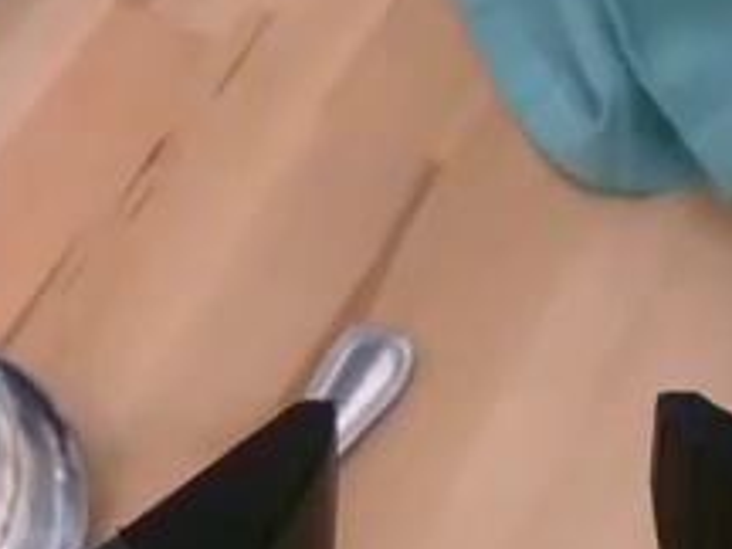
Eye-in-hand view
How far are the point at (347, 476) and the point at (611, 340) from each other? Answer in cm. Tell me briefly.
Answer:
About 7.1 centimeters.
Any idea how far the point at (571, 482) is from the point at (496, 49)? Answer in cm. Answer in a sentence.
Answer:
My estimate is 12.6 centimeters.
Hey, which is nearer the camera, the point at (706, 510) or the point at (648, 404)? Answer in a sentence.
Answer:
I'd say the point at (706, 510).
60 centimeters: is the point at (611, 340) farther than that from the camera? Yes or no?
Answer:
No
